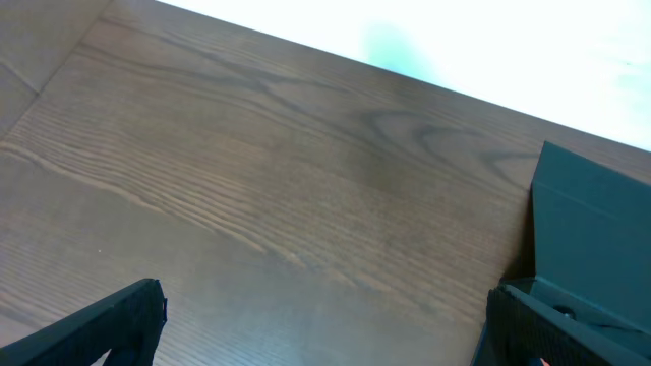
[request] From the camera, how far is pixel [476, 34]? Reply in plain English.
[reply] Along the camera's viewing axis, pixel [476, 34] is 442 mm out.
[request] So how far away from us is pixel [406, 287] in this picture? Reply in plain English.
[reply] Pixel [406, 287] has a depth from the camera of 448 mm.
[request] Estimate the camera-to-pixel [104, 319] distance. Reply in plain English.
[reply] Along the camera's viewing axis, pixel [104, 319] is 71 mm out.
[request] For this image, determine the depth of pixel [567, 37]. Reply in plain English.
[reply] The distance between the lens and pixel [567, 37] is 400 mm.
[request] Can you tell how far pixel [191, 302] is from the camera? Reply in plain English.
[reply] The camera is separated from pixel [191, 302] by 439 mm.
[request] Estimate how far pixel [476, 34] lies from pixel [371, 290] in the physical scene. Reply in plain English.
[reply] The distance from pixel [371, 290] to pixel [476, 34] is 373 mm.
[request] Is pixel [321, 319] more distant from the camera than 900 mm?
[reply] Nope
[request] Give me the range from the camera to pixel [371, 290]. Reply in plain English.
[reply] The distance between the lens and pixel [371, 290] is 446 mm.
